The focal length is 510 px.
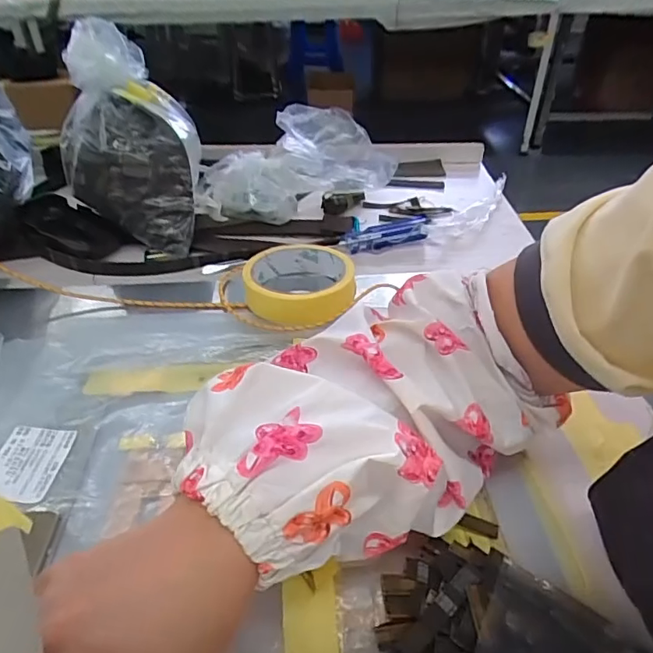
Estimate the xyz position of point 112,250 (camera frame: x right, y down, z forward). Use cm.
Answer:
(-21.2, -7.5, 50.5)

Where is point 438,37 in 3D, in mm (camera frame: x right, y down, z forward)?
(559, -1447, 2547)

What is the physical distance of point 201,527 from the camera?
19.6 centimetres

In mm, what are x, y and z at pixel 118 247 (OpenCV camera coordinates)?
(-206, -78, 506)

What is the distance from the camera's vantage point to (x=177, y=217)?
484 mm

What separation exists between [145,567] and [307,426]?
0.08 m

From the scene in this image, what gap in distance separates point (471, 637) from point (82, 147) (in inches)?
18.46

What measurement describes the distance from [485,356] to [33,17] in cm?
263.9

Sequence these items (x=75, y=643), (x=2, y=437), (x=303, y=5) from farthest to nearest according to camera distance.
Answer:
(x=303, y=5) → (x=2, y=437) → (x=75, y=643)

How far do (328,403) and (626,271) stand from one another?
0.457 feet

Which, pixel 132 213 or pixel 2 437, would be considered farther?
pixel 132 213

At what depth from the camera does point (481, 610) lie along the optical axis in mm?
223

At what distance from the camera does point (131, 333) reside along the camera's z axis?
1.305ft

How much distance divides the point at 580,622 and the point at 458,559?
56mm

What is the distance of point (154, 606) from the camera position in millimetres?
176

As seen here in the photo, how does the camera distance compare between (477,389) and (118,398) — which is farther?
(118,398)

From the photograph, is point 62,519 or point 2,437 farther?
point 2,437

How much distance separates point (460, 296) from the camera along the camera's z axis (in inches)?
11.07

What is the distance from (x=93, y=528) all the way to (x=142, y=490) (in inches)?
1.19

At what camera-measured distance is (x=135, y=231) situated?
19.28 inches

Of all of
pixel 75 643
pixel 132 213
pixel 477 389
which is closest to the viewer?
pixel 75 643

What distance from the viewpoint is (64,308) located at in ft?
1.38

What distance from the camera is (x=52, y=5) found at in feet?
6.75
